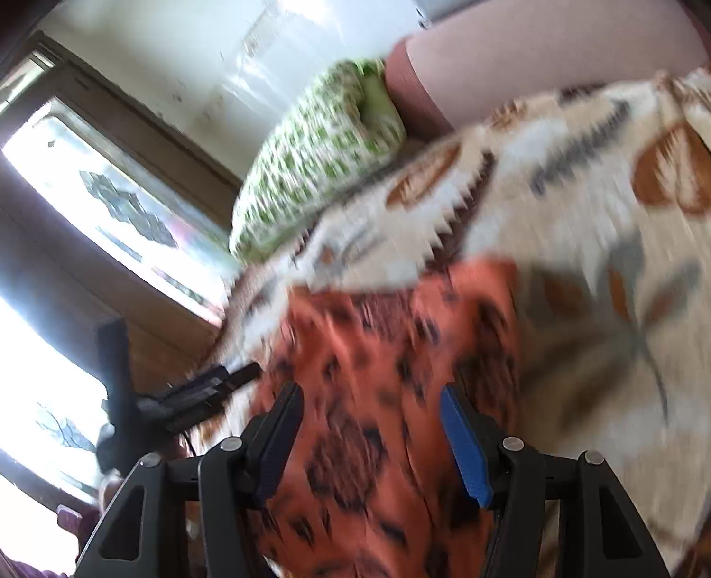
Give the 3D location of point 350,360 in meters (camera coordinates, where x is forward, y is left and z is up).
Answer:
(0.227, 0.004, -0.057)

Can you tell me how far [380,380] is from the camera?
0.181m

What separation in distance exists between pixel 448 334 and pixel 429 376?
0.030m

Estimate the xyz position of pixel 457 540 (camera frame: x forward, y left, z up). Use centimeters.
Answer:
(9.7, -4.9, -12.2)

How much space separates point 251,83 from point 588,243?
3.654 ft

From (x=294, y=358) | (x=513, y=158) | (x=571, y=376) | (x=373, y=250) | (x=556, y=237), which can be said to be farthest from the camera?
(x=373, y=250)

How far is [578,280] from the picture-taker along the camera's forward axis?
174 millimetres

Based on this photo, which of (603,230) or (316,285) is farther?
(316,285)

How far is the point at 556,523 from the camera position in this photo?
0.297 ft

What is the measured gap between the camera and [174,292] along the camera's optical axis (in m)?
0.955

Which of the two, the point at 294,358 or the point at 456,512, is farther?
the point at 294,358

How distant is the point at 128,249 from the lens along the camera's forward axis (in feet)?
2.771

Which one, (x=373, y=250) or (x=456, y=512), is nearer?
(x=456, y=512)

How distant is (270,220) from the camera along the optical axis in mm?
623

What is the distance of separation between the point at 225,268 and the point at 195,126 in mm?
689

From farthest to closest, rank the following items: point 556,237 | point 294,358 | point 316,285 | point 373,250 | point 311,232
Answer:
point 311,232, point 316,285, point 373,250, point 294,358, point 556,237

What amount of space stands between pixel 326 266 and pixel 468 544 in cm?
42.1

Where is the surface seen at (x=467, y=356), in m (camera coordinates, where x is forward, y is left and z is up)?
(0.156, -0.064, -0.038)

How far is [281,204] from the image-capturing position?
593 mm

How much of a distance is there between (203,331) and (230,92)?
934 millimetres

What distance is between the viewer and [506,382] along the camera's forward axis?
0.467 ft

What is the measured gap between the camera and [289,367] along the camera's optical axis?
0.864 feet

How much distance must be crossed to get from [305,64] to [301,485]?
40.31 inches
